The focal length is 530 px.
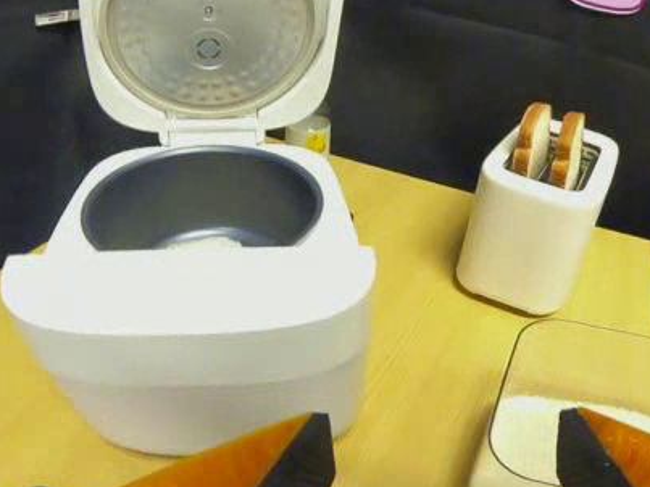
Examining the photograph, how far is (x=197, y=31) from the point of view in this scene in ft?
1.37

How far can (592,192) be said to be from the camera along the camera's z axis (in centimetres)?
42.7

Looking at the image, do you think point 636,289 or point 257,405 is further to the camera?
point 636,289

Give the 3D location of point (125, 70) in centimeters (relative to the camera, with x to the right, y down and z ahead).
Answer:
(-19.6, -17.4, 43.4)

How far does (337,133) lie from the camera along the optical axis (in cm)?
82.1

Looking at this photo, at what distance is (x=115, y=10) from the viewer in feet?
1.27

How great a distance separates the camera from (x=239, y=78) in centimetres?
45.9

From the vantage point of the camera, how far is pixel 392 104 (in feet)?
2.49

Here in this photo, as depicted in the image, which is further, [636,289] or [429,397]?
[636,289]

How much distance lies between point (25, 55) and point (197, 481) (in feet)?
3.21

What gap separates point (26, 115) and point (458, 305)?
0.87 meters

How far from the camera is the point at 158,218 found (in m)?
0.48

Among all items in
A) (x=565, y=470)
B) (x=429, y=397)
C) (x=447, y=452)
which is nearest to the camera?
(x=565, y=470)

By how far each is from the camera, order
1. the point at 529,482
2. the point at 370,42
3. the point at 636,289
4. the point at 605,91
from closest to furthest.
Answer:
the point at 529,482 → the point at 636,289 → the point at 605,91 → the point at 370,42

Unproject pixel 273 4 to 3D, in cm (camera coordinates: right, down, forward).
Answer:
(-5.5, -23.3, 40.6)

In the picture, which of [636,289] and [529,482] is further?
[636,289]

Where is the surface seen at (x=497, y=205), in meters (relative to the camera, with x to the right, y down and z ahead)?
(0.157, -0.038, 0.451)

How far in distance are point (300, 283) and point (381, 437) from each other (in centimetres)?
20.4

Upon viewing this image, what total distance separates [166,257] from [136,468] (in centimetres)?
21.8

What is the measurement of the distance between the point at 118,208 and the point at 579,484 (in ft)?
1.40

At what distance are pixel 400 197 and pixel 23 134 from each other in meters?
0.74

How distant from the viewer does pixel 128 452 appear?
1.209 ft

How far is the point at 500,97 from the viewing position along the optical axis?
2.253ft
